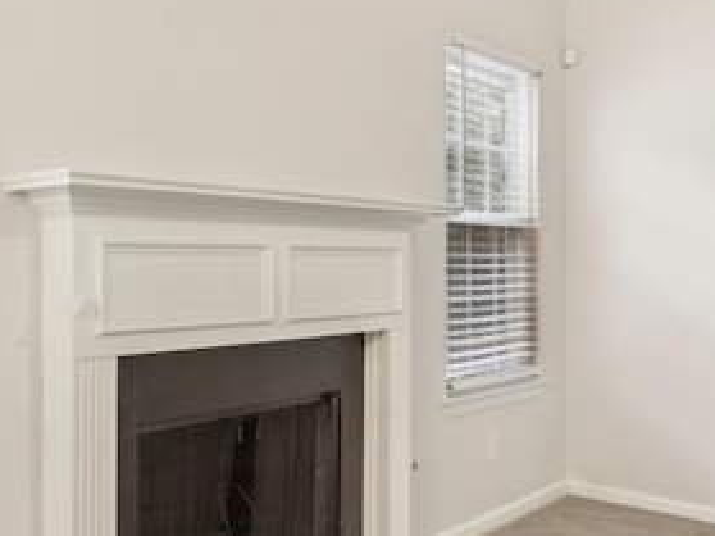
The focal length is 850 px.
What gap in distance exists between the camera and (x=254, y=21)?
268 cm

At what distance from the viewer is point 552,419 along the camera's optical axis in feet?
14.8

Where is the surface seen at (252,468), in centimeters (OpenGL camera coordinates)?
(-35, -65, -273)

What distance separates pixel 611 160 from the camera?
4565 millimetres

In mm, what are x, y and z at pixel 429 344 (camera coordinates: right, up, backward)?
(268, -312, -3569)

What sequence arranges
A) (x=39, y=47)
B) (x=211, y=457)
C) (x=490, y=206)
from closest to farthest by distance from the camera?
(x=39, y=47) < (x=211, y=457) < (x=490, y=206)

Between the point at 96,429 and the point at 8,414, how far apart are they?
22cm

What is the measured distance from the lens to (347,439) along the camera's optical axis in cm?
304

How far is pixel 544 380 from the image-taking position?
442 centimetres

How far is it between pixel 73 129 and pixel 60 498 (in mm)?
935

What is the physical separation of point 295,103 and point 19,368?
135cm

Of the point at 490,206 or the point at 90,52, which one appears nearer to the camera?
the point at 90,52

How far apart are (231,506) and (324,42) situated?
1600 millimetres

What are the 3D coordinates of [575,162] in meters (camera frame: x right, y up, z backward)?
(1.06, 0.53, -4.65)

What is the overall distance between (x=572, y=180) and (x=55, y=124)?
3174 millimetres

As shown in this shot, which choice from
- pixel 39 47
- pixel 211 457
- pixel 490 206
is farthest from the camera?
pixel 490 206

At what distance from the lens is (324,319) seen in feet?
9.12

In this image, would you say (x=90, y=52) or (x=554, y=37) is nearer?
(x=90, y=52)

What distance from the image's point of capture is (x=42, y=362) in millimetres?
2003

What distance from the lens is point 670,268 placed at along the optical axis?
174 inches

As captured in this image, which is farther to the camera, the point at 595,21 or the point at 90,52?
the point at 595,21

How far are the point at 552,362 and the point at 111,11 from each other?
3.05m

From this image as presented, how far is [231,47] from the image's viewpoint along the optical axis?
8.51 ft
